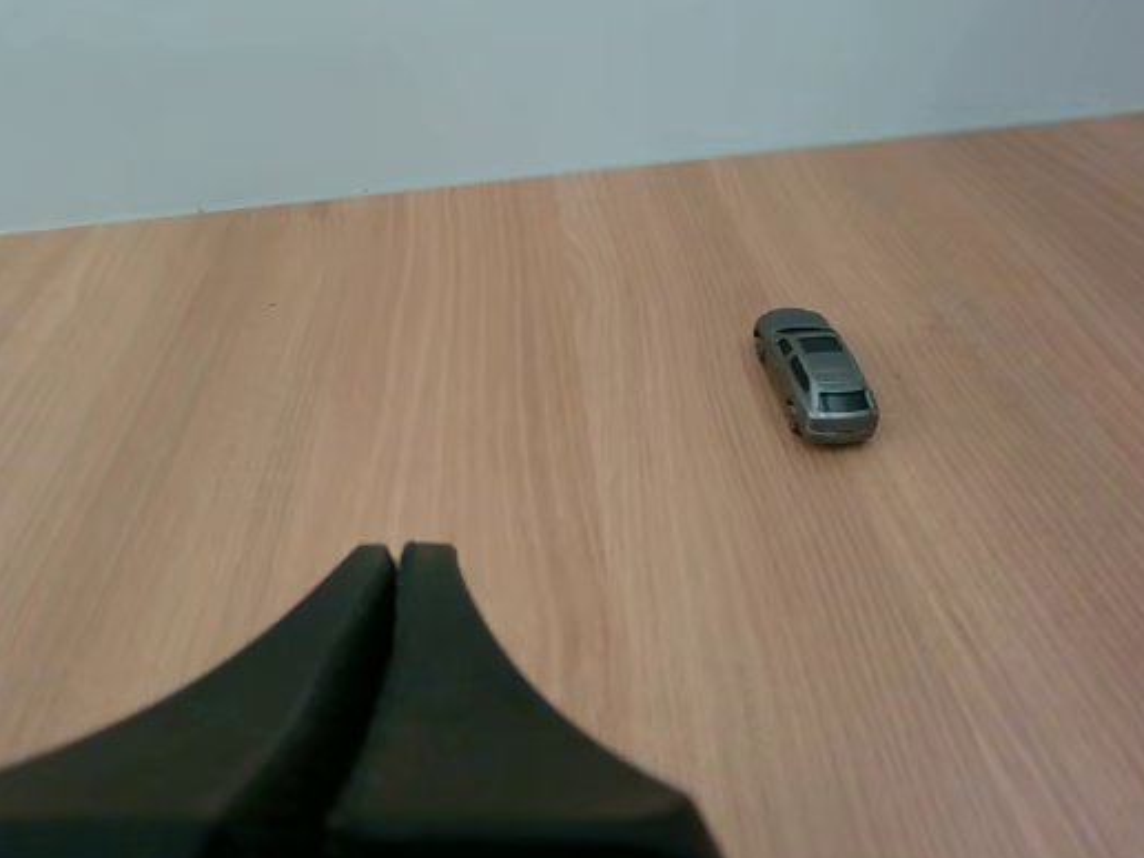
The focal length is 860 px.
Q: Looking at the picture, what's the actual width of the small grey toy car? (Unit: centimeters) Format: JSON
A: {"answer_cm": 2.6}
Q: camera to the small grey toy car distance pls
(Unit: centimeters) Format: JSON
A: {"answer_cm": 28.2}
